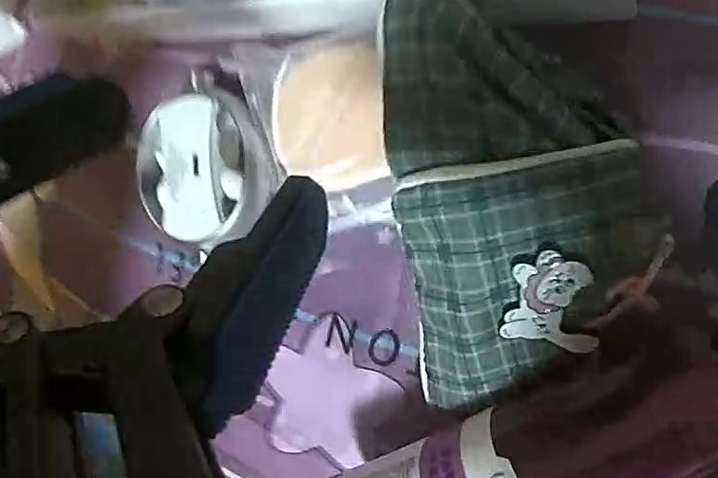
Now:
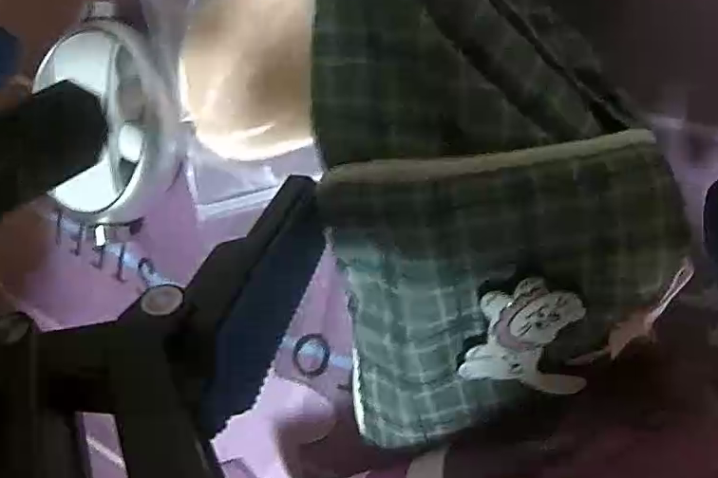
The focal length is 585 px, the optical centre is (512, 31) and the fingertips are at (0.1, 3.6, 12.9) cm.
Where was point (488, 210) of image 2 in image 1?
[512, 198]
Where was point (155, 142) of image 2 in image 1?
[252, 182]
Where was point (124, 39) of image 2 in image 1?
[223, 101]
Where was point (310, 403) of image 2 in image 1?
[383, 387]
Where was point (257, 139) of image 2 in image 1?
[340, 172]
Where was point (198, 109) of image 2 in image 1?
[289, 152]
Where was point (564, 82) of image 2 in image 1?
[566, 108]
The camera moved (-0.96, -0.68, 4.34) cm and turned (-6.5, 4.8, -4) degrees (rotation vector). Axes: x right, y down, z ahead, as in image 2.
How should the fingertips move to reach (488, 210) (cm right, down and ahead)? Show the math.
Match in image 1: (512, 198)
Lens distortion: small
Without the rotation = (512, 198) rotated by (6.5, -4.8, 4) degrees = (454, 127)
Parallax in y = 127 - 210 = -83 px
Pixels from centre = 127 - 31 = 96 px
Depth = (focal length * move down - pixels from centre * move ahead) / parallax = (585 * (-0.68) - 96 * 4.34) / (-83) = (-397.8 - 416.64) / (-83) = -814.44 / (-83) = 9.8 cm
Right of the camera = (x - centre x) * depth / focal length = (488 - 512) * 9.8 / 585 = -0.4 cm
Down from the camera = (y - centre y) * depth / focal length = (210 - 31) * 9.8 / 585 = 3.0 cm
From the fingertips = (right, down, depth) - fingertips = (-0.4, 3.0, 9.8) - (0.1, 3.6, 12.9) = (-0.5, -0.6, -3.1) cm
If I closed now, would that point be between the fingertips? maybe
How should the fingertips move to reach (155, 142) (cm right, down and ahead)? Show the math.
Match in image 1: (252, 182)
Lens distortion: large, but it has little effect on this depth
Without the rotation = (252, 182) rotated by (6.5, -4.8, 4) degrees = (189, 97)
Parallax in y = 97 - 142 = -45 px
Pixels from centre = 97 - 31 = 66 px
Depth = (focal length * move down - pixels from centre * move ahead) / parallax = (585 * (-0.68) - 66 * 4.34) / (-45) = (-397.8 - 286.44) / (-45) = -684.24 / (-45) = 15.2 cm
Right of the camera: about -10.9 cm
Down from the camera: about 3.4 cm
From the fingertips = (right, down, depth) - fingertips = (-10.9, 3.4, 15.2) - (0.1, 3.6, 12.9) = (-11.0, -0.2, 2.3) cm
If I closed now, would that point be between the fingertips? no
